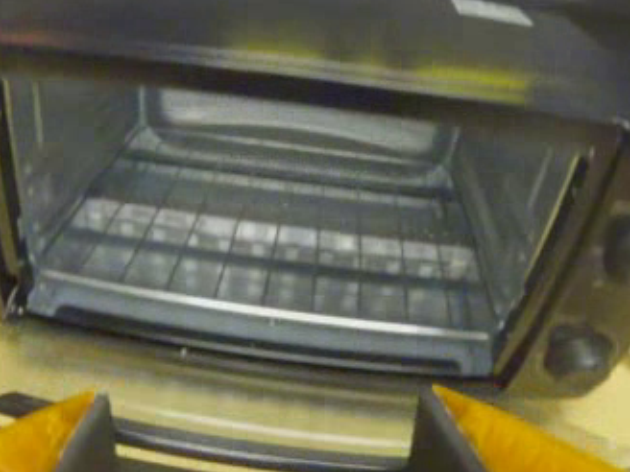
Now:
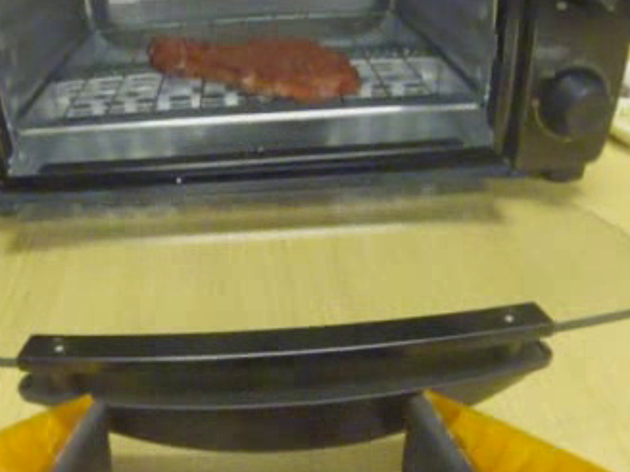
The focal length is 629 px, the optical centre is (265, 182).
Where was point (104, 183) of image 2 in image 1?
[114, 335]
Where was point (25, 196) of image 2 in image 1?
[40, 325]
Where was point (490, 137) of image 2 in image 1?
[489, 368]
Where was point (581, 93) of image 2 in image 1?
[587, 360]
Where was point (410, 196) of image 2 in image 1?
[394, 396]
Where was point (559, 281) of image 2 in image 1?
out of view
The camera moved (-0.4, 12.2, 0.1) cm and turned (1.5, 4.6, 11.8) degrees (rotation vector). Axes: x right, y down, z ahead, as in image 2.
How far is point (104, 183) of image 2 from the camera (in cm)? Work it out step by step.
Same point in image 1: (114, 335)
Lens distortion: too large to triangulate
Estimated depth ≈ 30.8 cm
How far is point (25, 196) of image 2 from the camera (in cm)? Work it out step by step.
Same point in image 1: (40, 325)
Lens distortion: too large to triangulate
Estimated depth ≈ 30.5 cm
